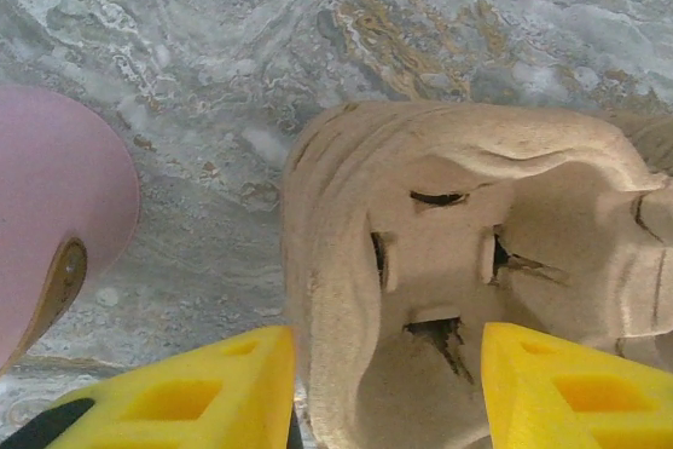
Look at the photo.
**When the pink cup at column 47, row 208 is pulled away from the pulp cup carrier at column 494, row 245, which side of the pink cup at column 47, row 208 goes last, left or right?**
right

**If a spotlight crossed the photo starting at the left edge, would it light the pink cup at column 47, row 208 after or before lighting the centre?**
before

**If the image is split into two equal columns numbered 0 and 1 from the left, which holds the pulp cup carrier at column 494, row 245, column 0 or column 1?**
column 1

